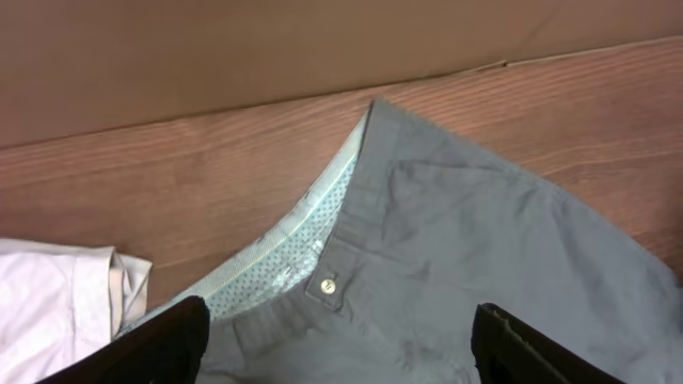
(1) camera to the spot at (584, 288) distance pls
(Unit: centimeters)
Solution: 41 cm.
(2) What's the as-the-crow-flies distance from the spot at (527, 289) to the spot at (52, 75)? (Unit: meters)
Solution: 0.52 m.
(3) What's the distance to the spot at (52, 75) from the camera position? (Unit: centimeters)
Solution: 29 cm.
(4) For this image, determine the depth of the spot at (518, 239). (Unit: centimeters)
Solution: 41 cm.
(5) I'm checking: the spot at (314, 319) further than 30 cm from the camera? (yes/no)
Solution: Yes.
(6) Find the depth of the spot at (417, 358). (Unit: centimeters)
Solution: 37 cm.
